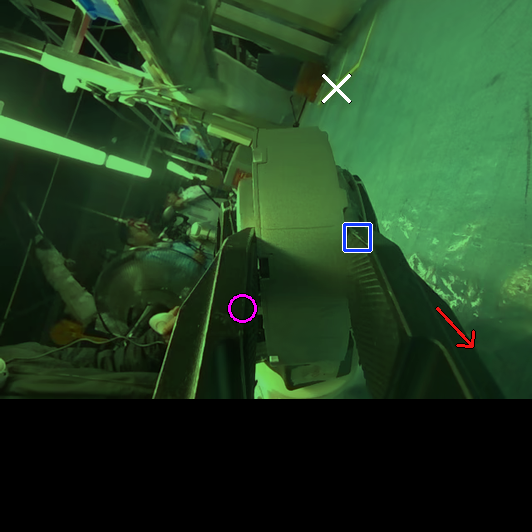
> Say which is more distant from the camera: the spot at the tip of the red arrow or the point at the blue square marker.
the point at the blue square marker
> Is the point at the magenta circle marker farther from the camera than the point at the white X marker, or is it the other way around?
the point at the white X marker
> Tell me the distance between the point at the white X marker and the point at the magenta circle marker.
74.6 cm
